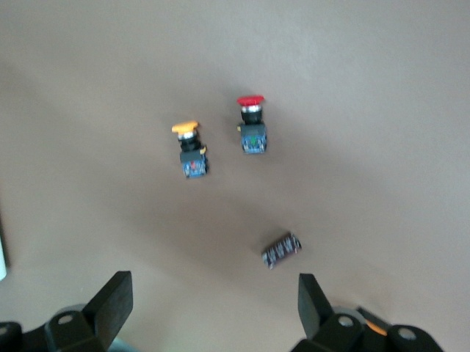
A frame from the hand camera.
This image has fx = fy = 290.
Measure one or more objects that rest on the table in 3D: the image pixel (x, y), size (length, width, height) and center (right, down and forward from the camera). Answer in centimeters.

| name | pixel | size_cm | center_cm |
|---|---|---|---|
| black rectangular component | [288, 245] | [6.4, 2.5, 3.0] | [7.4, 11.9, 46.0] |

